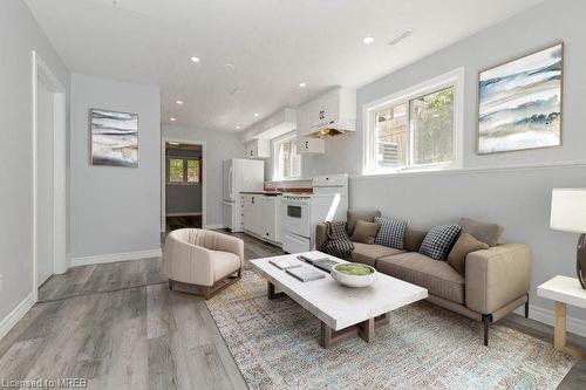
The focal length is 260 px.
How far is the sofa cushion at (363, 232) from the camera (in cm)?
317.0
